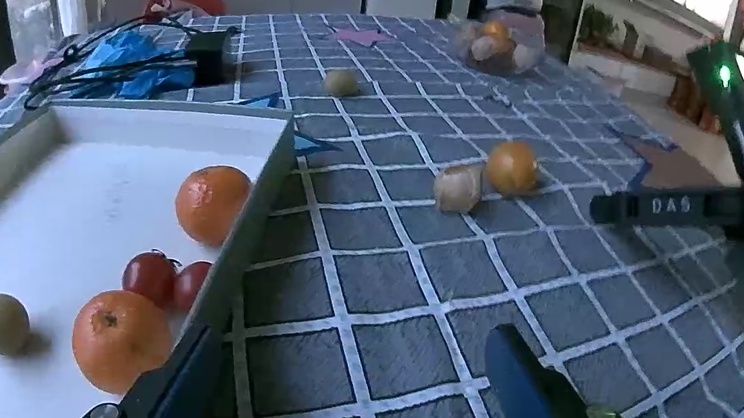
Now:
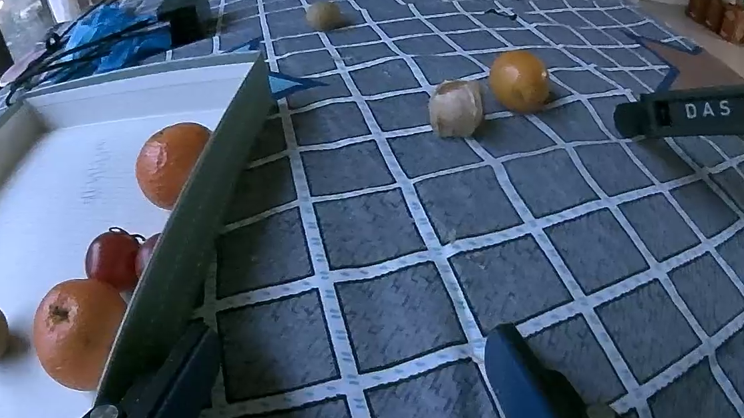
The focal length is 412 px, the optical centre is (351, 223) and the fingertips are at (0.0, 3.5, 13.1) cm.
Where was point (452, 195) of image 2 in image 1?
[450, 262]
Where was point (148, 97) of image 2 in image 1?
[176, 131]
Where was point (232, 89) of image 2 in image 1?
[269, 144]
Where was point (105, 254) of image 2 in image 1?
[143, 272]
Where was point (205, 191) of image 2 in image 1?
[245, 234]
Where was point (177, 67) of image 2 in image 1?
[210, 110]
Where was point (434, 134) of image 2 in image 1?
[436, 208]
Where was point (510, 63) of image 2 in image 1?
[506, 153]
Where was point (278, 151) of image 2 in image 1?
[299, 205]
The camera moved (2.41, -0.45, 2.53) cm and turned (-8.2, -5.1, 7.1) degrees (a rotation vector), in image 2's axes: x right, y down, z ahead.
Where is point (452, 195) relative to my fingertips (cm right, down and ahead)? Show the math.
Same point in image 1: (450, 262)
Lens distortion: small
Without the rotation = (450, 262) rotated by (8.2, 5.1, -7.1) degrees = (490, 188)
Shift in x = 490 - 452 = 38 px
Pixels from centre = 490 - 351 = 139 px
Depth = (focal length * move right - pixels from centre * move ahead) / shift = (412 * 2.41 - 139 * 2.53) / 38 = (992.92 - 351.67) / 38 = 641.25 / 38 = 16.9 cm
Right of the camera = (x - centre x) * depth / focal length = (452 - 351) * 16.9 / 412 = 4.1 cm
Down from the camera = (y - centre y) * depth / focal length = (195 - 223) * 16.9 / 412 = -1.1 cm
Offset = (right, down, depth) - fingertips = (4.1, -1.1, 16.9) - (0.0, 3.5, 13.1) = (4.1, -4.6, 3.8) cm
Between the fingers? no
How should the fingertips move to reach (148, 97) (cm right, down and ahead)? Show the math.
Same point in image 1: (176, 131)
Lens distortion: too large to triangulate
Estimated depth ≈ 22.5 cm
Right of the camera ≈ -12.6 cm
Down from the camera ≈ -7.8 cm
Offset = (right, down, depth) - fingertips = (-12.6, -7.8, 22.5) - (0.0, 3.5, 13.1) = (-12.6, -11.3, 9.4) cm
Between the fingers? no
